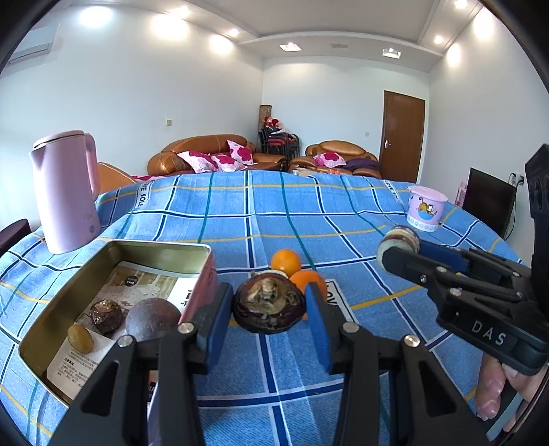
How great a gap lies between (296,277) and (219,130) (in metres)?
3.55

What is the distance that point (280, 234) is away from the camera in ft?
1.09

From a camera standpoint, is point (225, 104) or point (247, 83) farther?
point (247, 83)

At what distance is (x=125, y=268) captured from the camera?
0.23m

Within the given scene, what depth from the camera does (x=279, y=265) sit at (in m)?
0.23

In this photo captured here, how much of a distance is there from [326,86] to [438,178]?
9.239ft

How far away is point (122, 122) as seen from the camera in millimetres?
1660

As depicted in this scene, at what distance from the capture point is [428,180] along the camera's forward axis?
3.11 meters

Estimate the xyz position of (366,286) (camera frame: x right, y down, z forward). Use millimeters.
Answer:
(119, 63, 228)

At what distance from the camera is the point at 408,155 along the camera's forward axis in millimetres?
3325

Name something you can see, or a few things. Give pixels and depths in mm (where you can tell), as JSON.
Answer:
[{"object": "stepped white ceiling", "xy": [343, 31]}, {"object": "brown wooden door", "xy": [403, 136], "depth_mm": 3199}, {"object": "dark screen", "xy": [487, 202]}]

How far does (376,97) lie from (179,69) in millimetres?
3550

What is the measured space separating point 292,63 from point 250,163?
2776mm

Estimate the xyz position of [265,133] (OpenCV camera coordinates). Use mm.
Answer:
(-62, -1976, 3790)

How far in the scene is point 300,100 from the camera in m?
3.69

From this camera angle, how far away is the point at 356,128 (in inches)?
138.73

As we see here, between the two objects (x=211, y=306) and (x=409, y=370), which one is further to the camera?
(x=211, y=306)

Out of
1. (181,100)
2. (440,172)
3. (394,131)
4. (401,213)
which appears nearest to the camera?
(401,213)
